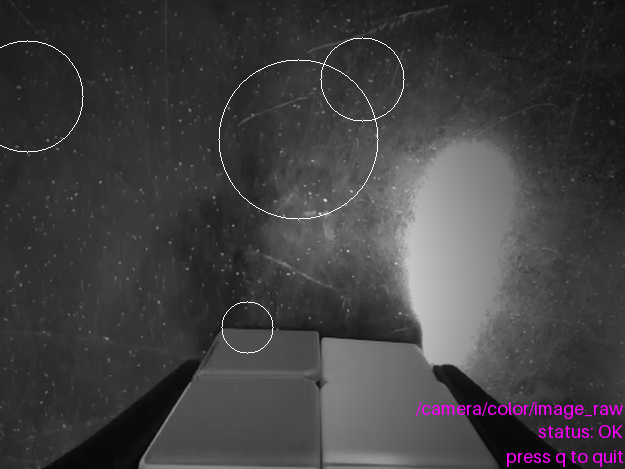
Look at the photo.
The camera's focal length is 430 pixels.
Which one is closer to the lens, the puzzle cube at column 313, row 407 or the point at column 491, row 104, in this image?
The puzzle cube at column 313, row 407.
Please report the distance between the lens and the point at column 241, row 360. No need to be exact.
9 cm.
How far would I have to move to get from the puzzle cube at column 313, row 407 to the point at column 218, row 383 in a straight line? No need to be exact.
2 cm.
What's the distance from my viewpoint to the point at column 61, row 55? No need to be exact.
10 cm.
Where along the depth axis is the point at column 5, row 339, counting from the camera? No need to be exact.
11 cm.
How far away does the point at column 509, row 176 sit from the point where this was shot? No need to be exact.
11 cm.
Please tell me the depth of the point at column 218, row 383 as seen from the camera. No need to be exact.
8 cm.
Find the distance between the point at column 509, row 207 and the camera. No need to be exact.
11 cm.
